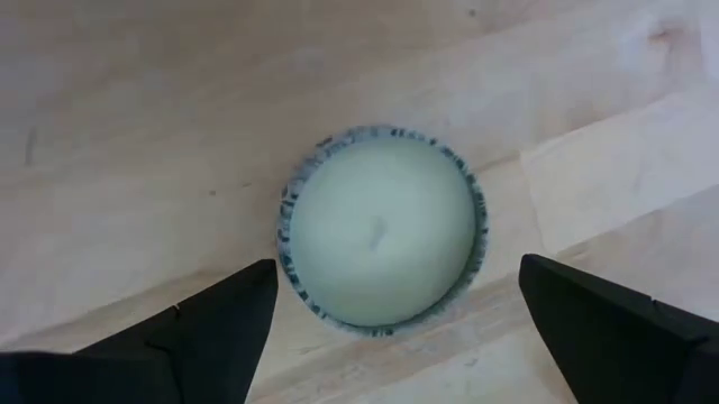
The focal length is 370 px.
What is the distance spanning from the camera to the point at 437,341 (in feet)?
0.472

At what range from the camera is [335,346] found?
0.135 m

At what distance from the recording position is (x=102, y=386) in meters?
0.046

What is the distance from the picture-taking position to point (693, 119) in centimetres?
15.6

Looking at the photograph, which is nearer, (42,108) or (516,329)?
(42,108)

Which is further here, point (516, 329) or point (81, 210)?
point (516, 329)

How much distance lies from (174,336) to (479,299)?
11.6 centimetres

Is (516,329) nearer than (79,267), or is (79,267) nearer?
(79,267)

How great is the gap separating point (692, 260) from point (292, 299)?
0.181 m

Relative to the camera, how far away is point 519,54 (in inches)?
5.39

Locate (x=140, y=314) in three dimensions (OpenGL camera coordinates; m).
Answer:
(-0.074, -0.036, -0.120)

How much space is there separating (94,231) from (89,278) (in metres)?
0.016

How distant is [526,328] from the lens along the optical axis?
5.98 inches

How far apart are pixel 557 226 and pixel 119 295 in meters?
0.164

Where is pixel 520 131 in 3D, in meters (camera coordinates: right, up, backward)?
(0.061, 0.029, -0.141)

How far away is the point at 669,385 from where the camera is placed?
61 mm

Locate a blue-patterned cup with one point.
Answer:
(382, 228)

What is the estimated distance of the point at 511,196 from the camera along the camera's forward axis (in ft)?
0.470
